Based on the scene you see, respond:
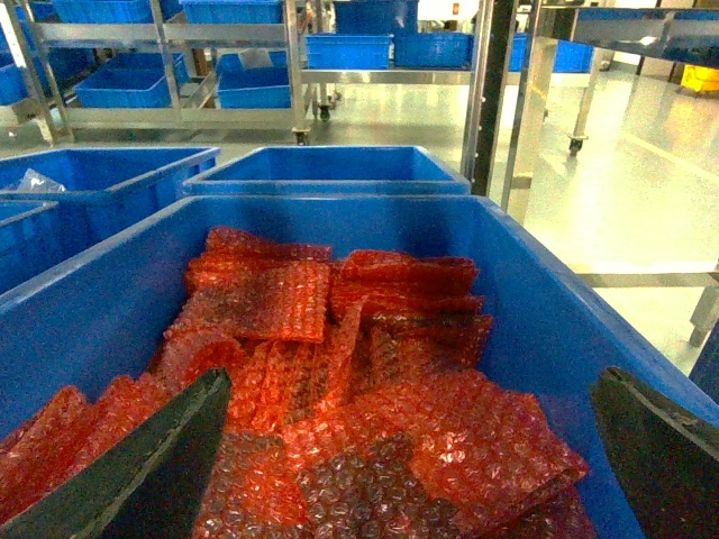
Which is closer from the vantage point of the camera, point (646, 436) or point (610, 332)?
point (646, 436)

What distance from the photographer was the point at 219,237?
48.9 centimetres

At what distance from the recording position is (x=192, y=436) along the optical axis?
0.266 feet

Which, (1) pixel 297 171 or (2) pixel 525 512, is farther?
(1) pixel 297 171

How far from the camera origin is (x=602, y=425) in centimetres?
9.8

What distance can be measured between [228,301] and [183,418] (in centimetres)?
35.3

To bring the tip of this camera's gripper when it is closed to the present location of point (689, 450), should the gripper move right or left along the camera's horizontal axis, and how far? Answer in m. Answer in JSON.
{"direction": "right", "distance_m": 0.045}

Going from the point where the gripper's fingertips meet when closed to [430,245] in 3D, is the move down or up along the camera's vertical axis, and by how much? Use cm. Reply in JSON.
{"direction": "up", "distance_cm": 6.5}

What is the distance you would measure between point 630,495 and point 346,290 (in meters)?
0.358

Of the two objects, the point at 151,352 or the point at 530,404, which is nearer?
the point at 530,404

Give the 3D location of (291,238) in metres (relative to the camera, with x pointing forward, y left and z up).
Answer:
(0.529, 0.088, 0.049)

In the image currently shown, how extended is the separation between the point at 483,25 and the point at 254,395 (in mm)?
668

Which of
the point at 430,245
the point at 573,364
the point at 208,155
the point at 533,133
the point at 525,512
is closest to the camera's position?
the point at 525,512

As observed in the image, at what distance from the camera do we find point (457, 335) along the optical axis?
425mm

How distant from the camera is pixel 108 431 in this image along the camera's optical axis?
23.9cm

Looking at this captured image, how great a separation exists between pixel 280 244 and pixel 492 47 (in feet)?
1.584

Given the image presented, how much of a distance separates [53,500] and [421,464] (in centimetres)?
20.0

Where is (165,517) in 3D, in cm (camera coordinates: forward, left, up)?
(7.4, 3.3, -3.9)

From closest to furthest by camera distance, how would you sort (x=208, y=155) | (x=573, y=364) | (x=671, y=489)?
(x=671, y=489) → (x=573, y=364) → (x=208, y=155)

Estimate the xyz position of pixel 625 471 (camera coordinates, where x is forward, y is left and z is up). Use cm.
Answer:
(9.0, -5.2, -3.8)

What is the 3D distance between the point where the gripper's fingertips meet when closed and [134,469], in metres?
0.056

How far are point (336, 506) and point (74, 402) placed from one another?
0.174 metres

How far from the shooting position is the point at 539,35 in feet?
2.227

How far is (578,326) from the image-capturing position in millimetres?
255

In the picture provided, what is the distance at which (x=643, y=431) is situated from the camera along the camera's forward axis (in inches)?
3.34

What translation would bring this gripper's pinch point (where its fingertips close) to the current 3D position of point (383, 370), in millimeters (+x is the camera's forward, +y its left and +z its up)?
(261, -4, -49)

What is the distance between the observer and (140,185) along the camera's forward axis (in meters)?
0.619
